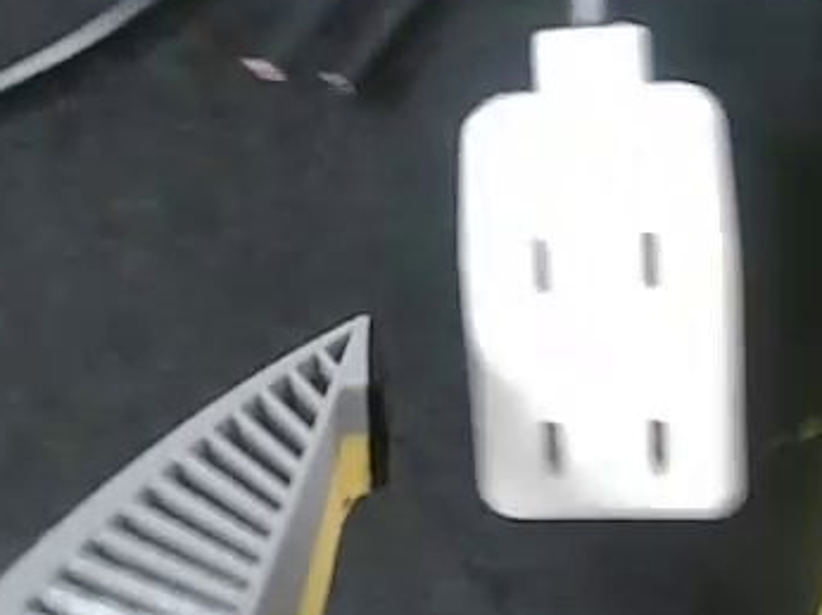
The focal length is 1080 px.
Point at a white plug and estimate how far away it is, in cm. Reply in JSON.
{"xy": [599, 243], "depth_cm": 11.2}
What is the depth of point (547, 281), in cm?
11.2
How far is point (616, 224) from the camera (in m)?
0.112
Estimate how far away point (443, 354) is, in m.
0.143
